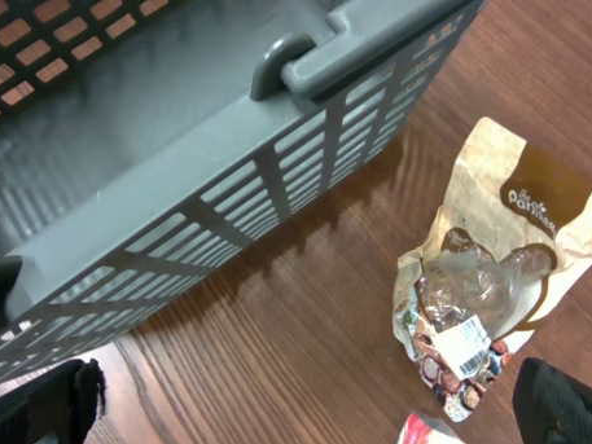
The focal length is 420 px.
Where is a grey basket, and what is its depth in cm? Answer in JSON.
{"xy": [75, 189], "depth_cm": 37.3}
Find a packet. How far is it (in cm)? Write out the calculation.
Pixel: (527, 222)
Opposite edges: (408, 353), (560, 163)
Size in pixels = √((560 − 408)² + (353 − 163)²) = 243 px
True size ≈ 19.8 cm
Depth = focal length × true size ÷ size in pixels = 420 × 19.8 ÷ 243 = 34.2 cm
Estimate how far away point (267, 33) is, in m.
0.388
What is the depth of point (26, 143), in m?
0.383
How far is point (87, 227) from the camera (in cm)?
10.6
